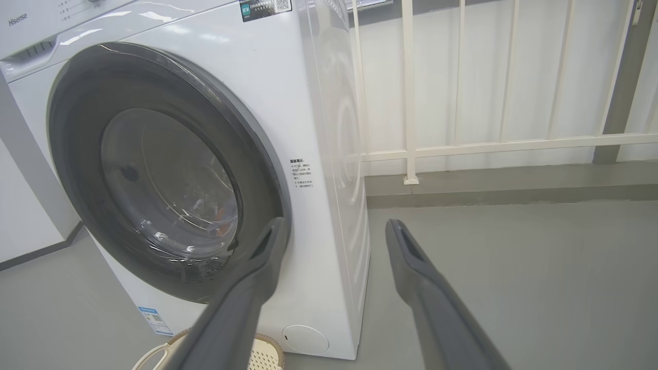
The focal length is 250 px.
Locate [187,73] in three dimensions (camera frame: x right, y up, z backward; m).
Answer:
(-0.178, 0.168, -0.317)

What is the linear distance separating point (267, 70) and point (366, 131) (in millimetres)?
971

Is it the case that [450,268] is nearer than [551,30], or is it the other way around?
[450,268]

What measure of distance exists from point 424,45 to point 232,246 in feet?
3.76

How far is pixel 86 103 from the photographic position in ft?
1.28

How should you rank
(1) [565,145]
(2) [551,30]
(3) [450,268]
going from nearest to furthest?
(3) [450,268], (2) [551,30], (1) [565,145]

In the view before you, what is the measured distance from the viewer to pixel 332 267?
0.45 meters

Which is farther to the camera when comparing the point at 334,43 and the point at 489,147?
the point at 489,147

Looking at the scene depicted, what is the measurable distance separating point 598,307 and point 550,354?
0.723ft

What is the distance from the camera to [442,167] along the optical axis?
133.5 cm

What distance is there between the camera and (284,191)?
38.6cm

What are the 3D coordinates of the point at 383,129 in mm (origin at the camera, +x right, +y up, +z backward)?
(278, 380, -1256)

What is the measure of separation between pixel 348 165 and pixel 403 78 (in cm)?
81.3

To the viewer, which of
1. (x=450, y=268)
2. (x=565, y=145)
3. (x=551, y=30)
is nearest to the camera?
(x=450, y=268)

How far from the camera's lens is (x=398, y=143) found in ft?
4.16

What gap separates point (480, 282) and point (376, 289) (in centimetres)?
30.8

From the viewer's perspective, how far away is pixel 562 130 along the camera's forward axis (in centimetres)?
108.3

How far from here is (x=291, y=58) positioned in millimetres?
314

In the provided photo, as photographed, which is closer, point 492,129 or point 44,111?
point 44,111

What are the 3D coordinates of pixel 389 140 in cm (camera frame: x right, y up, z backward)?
(31.6, 33.0, -127.3)

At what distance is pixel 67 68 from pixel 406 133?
114.0cm

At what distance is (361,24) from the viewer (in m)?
1.12

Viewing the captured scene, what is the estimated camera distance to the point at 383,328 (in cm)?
65.8
